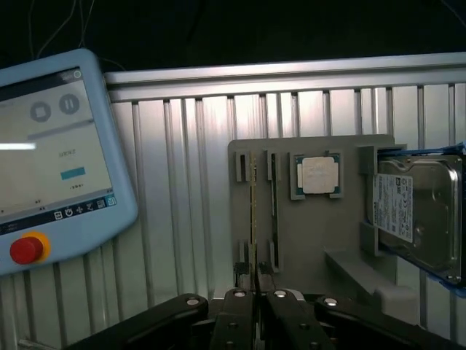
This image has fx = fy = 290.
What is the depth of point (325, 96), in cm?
36.2
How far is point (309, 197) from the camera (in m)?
0.36
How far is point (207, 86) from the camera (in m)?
0.36
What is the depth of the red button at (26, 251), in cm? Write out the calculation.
True span ≈ 2.9 cm
Endpoints: (26, 237), (26, 264)
Span in pixels = 264 - 237 = 27 px
Distance = focal length × true span / span in pixels = 290 × 2.9 / 27 = 31.1 cm
